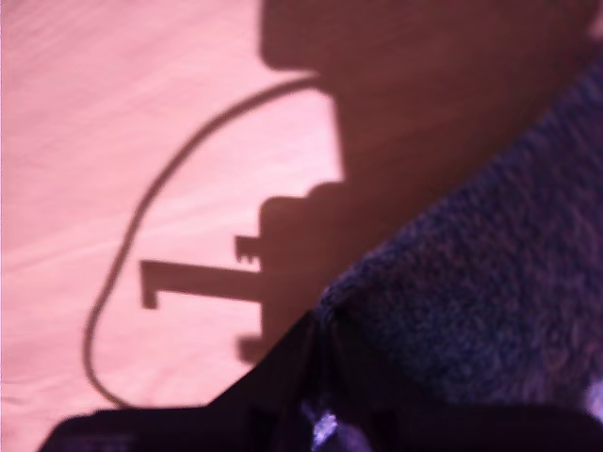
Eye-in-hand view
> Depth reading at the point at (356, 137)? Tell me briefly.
It's 5.2 inches away.
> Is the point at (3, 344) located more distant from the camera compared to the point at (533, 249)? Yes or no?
yes
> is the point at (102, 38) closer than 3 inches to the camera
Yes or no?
no
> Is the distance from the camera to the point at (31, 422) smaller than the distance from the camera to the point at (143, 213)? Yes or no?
no
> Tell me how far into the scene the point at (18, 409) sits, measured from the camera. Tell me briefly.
7.7 inches from the camera.
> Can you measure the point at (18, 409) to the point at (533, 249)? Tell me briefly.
Looks like 8.9 inches.
